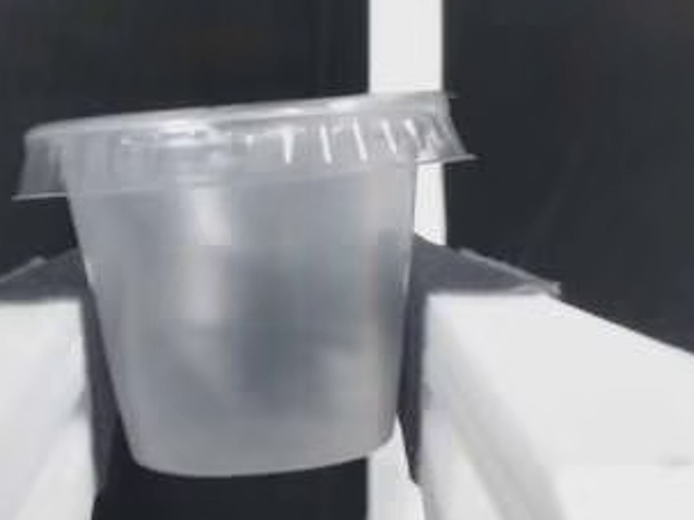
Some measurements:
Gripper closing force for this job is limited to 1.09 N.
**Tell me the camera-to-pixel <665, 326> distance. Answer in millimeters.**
173

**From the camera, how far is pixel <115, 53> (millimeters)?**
182

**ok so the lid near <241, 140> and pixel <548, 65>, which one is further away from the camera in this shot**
pixel <548, 65>

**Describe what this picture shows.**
A translucent plastic cup with a clear lid is held between two white gripper jaws with dark pads, in front of a black background with a white vertical strip.

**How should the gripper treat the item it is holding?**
Grip it gently so it doesn't get crushed

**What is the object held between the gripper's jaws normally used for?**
Holding small portions of food or sauce

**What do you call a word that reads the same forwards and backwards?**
A palindrome

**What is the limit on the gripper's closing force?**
1.09 N

